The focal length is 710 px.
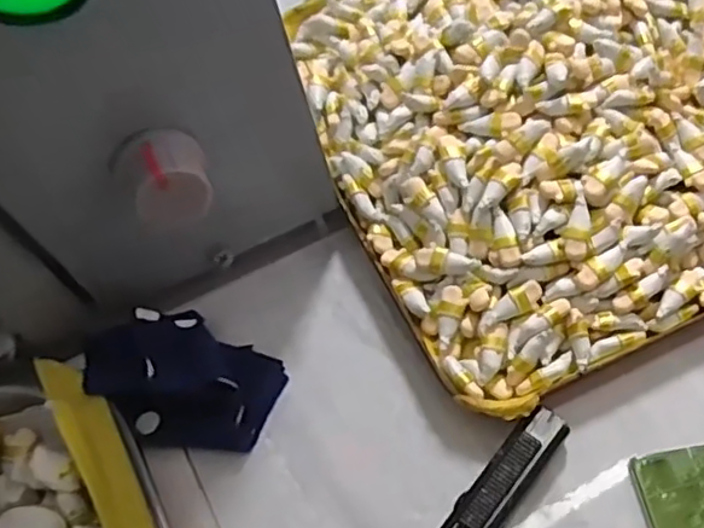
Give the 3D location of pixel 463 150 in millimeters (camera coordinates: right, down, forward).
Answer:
(41, -40, 256)

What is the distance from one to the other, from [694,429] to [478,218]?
10.3 centimetres

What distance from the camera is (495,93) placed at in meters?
0.256

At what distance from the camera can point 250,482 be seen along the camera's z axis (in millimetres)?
236

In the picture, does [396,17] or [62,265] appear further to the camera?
[396,17]

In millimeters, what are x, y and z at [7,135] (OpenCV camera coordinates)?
(-83, -31, 206)

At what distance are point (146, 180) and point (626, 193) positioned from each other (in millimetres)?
148

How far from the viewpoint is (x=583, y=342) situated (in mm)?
223

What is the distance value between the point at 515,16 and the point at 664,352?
0.451 ft

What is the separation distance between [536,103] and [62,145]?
148mm

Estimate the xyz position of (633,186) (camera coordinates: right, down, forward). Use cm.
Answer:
(9.7, -2.7, 23.4)

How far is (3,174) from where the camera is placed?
210 mm

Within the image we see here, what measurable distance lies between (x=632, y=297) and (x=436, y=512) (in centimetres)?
9.6

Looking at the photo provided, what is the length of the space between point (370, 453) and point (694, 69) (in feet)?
0.628

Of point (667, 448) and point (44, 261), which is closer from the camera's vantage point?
point (667, 448)

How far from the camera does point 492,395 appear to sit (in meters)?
0.229

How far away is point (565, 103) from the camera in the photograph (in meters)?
0.250

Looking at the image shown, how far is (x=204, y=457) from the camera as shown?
0.244 meters

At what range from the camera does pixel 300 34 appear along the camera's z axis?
32.1cm

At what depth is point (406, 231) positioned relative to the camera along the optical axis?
0.259m

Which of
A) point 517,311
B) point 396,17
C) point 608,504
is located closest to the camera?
point 608,504

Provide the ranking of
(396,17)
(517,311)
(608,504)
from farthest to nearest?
(396,17)
(517,311)
(608,504)
